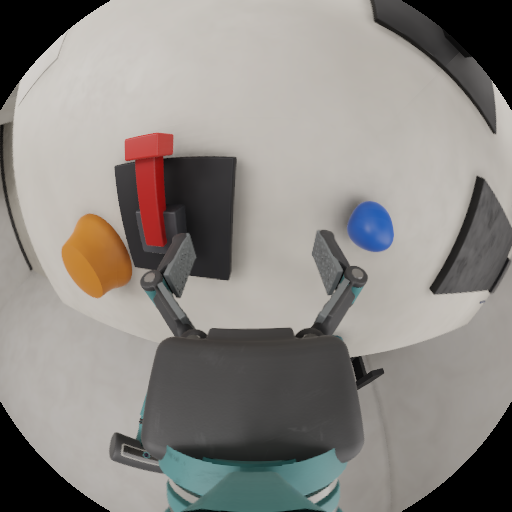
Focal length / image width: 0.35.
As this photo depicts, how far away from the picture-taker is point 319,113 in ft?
0.416

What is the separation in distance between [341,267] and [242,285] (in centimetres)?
16.8

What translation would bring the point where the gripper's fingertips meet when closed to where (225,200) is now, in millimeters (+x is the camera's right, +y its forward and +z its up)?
(-27, 27, 43)

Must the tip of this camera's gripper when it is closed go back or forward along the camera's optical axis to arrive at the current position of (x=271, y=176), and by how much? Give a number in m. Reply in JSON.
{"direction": "forward", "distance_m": 0.031}

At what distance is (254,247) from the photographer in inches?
8.42

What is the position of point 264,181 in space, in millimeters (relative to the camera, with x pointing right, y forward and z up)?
(9, 171, 76)

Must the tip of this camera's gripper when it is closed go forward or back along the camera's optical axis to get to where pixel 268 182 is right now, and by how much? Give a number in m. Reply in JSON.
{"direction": "forward", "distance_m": 0.035}

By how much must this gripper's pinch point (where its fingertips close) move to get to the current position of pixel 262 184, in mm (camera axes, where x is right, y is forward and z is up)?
(9, 36, 64)

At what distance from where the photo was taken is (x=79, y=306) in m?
0.353

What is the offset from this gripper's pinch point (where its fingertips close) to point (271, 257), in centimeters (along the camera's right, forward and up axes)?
(2.2, 8.5, -1.2)

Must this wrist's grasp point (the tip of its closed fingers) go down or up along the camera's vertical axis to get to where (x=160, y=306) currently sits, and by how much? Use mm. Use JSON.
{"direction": "down", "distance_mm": 38}

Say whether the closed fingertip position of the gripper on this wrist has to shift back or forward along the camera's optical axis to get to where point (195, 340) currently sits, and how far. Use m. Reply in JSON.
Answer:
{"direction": "back", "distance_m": 0.081}

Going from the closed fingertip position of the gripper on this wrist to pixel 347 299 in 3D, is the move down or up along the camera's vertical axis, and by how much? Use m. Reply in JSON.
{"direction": "down", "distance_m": 0.034}

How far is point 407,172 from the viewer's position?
145mm

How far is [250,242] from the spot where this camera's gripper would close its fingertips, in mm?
75

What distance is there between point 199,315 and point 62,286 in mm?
509

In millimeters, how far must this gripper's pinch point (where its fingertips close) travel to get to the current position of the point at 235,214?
69

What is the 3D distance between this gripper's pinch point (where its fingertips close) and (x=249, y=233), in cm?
7.0

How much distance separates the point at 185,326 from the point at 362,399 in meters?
1.971

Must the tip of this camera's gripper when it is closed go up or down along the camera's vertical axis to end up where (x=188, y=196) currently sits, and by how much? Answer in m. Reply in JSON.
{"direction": "up", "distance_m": 0.049}
